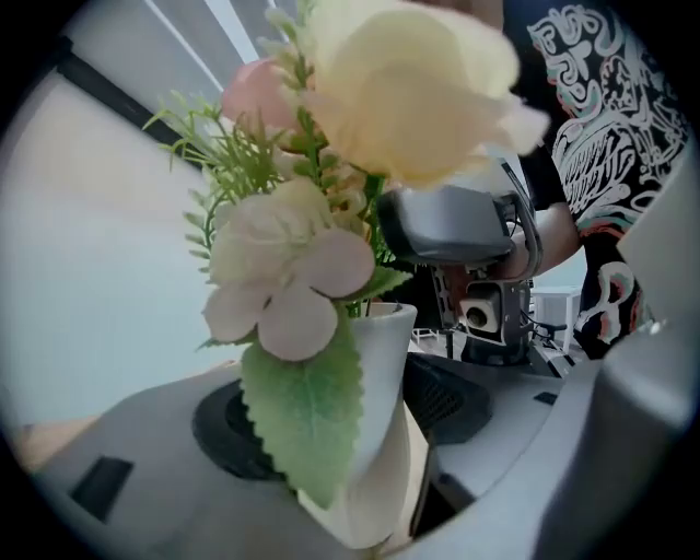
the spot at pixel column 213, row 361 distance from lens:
732 millimeters.
